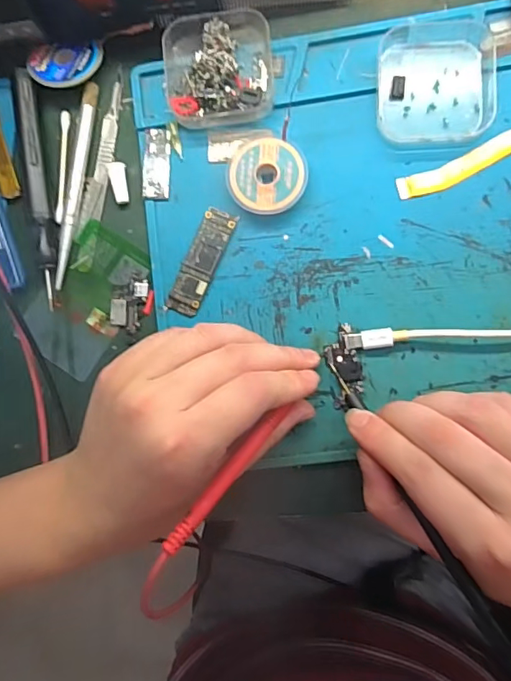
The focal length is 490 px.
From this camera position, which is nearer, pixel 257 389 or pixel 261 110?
pixel 257 389

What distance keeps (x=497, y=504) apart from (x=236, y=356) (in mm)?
127

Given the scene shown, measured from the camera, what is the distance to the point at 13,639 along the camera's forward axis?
1.064 m

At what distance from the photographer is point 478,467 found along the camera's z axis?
0.688 feet

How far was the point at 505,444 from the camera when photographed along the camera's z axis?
0.213m

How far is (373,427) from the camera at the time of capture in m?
0.243

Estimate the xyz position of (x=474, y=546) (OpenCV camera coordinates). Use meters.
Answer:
(0.090, 0.085, 0.204)

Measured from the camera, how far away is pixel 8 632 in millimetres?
1065

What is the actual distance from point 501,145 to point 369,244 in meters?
0.093

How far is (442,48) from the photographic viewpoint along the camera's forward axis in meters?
0.274

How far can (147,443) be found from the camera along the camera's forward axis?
21.0cm

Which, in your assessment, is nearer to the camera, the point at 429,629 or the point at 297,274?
the point at 297,274

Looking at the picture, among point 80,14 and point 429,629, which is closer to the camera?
point 80,14

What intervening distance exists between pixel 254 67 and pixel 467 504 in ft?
0.847

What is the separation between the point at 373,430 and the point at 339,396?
3.6 centimetres

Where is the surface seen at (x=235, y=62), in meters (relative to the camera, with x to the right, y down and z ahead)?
(-0.012, -0.159, 0.273)

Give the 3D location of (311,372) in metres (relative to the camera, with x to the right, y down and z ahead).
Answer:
(0.030, 0.017, 0.258)

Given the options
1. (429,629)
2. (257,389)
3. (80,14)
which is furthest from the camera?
(429,629)

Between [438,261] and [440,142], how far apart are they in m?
0.069

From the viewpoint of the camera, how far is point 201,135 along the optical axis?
0.290m

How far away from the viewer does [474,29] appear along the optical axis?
0.272m

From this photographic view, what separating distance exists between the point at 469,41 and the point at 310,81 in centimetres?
9.1

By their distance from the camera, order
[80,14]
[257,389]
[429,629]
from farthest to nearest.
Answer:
[429,629], [80,14], [257,389]
